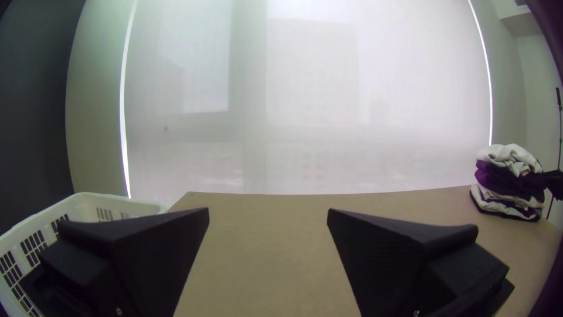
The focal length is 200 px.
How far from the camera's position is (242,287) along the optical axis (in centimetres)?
20.6

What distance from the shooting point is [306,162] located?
2.173 ft

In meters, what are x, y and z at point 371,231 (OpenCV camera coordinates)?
(0.040, 0.027, 0.068)

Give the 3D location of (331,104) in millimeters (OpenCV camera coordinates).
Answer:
(206, -186, 614)

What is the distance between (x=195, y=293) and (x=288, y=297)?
107 mm

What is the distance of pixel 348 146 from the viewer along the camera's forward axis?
2.108ft

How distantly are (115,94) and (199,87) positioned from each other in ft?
1.352

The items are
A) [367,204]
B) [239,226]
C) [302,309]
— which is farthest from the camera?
[367,204]

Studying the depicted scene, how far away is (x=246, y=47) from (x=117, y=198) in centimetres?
60.0

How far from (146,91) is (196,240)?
0.749 metres

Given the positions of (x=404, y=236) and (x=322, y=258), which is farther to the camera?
(x=322, y=258)

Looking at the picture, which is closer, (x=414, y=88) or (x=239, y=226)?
(x=239, y=226)

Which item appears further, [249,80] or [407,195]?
[249,80]

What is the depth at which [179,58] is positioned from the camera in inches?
23.48

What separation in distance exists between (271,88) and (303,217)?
1.372 ft

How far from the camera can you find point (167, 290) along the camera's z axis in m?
0.062

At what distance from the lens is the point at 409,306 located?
40 mm

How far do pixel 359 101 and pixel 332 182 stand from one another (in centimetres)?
29.2

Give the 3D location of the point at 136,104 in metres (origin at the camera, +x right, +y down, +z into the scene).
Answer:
(-0.506, -0.224, 0.645)

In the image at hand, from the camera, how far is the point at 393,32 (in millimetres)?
531

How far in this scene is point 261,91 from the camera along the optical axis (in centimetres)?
61.5

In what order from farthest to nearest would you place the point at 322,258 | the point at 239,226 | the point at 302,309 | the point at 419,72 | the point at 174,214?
the point at 419,72, the point at 239,226, the point at 322,258, the point at 302,309, the point at 174,214

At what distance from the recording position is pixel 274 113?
63.0cm
